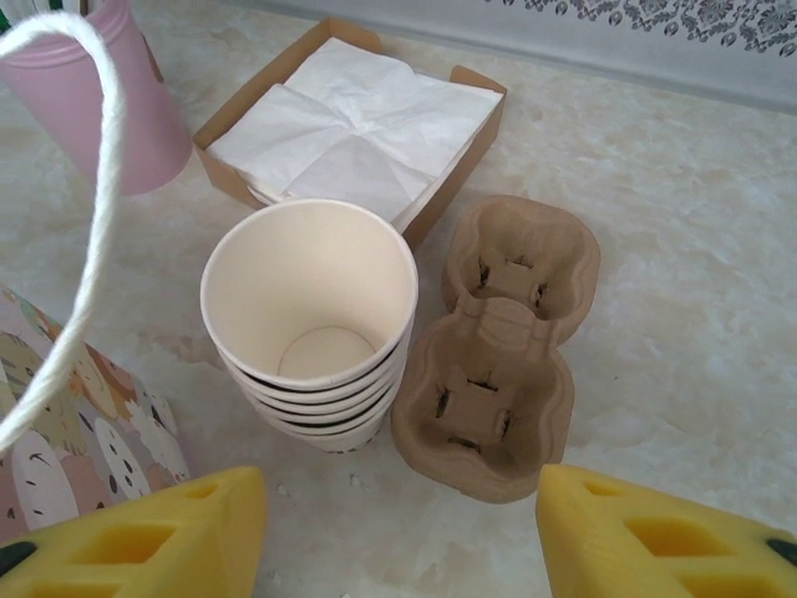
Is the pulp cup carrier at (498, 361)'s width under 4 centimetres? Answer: nope
